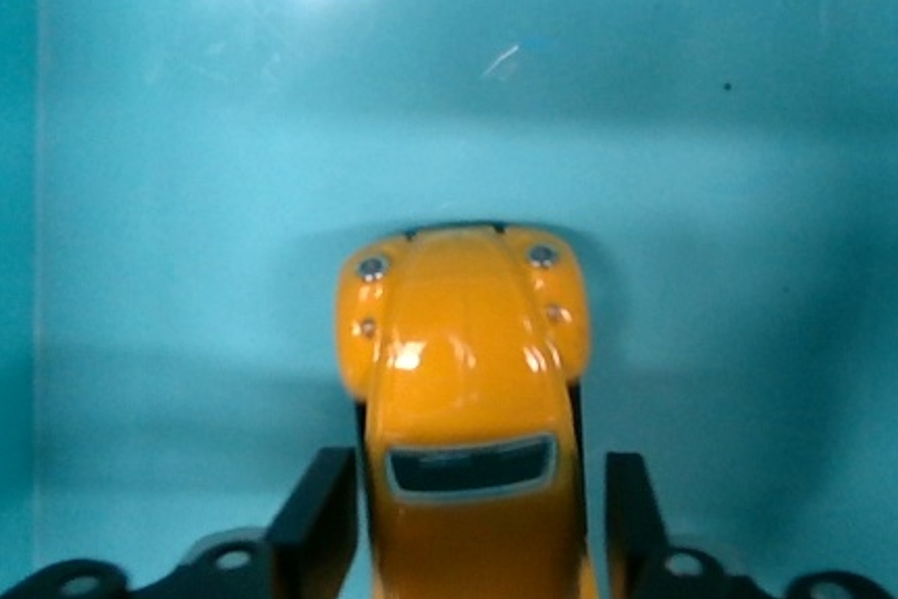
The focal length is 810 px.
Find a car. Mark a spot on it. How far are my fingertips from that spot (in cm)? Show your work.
Where the fingertips would meet: at (479, 523), depth: about 16.4 cm
Car: at (466, 462), depth: about 13.6 cm
Ahead = object depth - fingertip depth = 13.6 - 16.4 = -2.8 cm
Right of the fingertips: about 0.0 cm
Down from the fingertips: about -2.1 cm
Straight-line distance = sqrt(ahead^2 + right^2 + down^2) = sqrt((-2.8)^2 + 0.0^2 + (-2.1)^2) = 3.5 cm
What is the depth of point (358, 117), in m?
0.16
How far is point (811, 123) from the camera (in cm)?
16.3
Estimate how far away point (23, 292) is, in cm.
16.9
